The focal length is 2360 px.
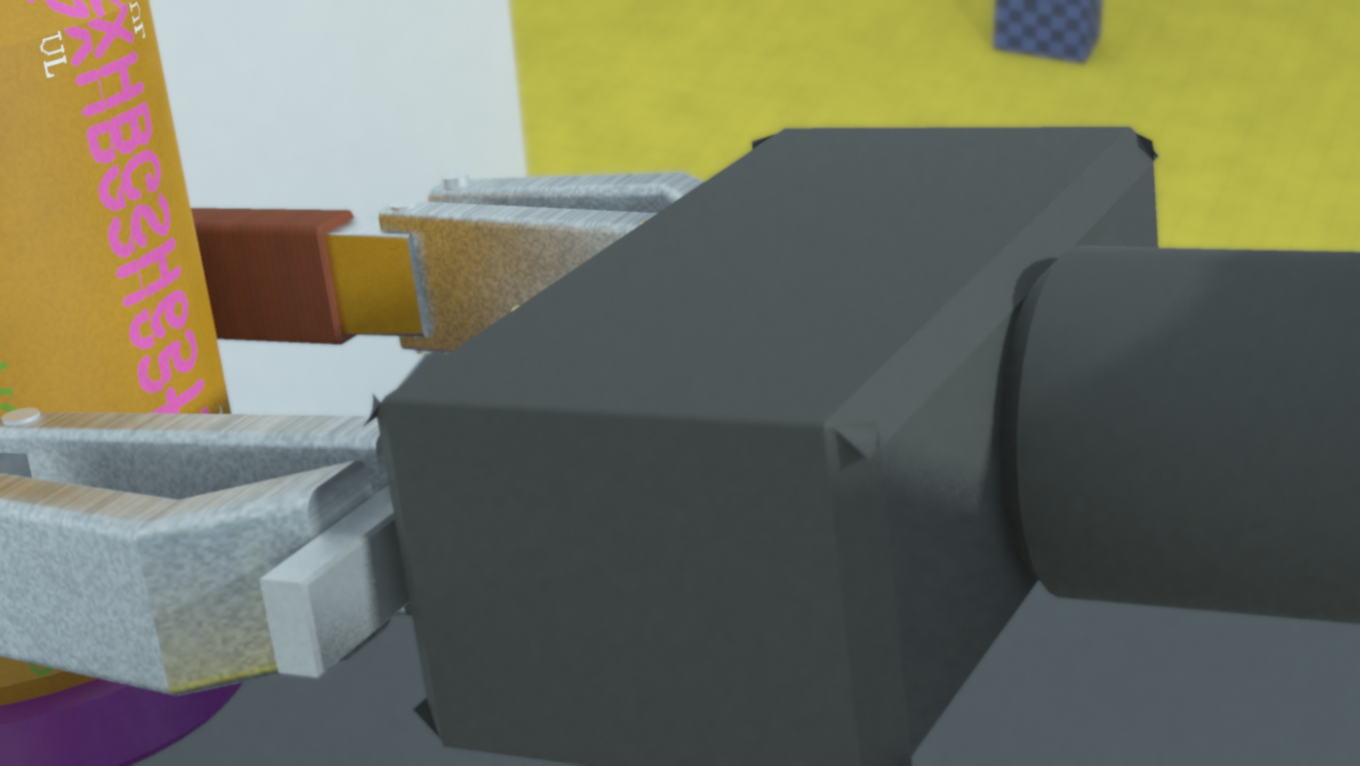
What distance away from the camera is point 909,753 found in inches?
9.37

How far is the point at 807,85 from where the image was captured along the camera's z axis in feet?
8.319

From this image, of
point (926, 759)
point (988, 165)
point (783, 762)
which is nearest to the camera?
point (783, 762)

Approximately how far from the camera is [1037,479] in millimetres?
254

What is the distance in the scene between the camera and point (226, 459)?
0.890ft

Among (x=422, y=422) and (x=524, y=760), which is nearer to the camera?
(x=422, y=422)

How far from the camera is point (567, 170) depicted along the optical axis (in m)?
2.422

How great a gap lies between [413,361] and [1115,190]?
0.411 meters

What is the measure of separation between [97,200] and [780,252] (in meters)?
0.100

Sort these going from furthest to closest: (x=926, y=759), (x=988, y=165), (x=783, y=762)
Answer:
1. (x=926, y=759)
2. (x=988, y=165)
3. (x=783, y=762)

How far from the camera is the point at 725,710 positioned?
0.792 ft

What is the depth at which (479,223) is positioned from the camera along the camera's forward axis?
1.136 ft

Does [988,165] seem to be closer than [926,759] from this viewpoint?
Yes

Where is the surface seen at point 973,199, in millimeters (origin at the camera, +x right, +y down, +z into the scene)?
(36, -22, 289)

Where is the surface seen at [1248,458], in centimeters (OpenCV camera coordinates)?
(5.9, 0.8, 24.3)

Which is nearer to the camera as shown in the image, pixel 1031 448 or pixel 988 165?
pixel 1031 448

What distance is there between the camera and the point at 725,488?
232mm

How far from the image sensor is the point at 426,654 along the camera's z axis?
0.257 metres

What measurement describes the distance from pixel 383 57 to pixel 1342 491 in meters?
0.430

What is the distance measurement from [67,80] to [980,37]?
7.704ft

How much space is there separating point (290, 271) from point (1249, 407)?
17.0 cm

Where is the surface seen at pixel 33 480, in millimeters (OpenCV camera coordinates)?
(-73, 11, 267)

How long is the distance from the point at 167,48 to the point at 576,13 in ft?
7.153
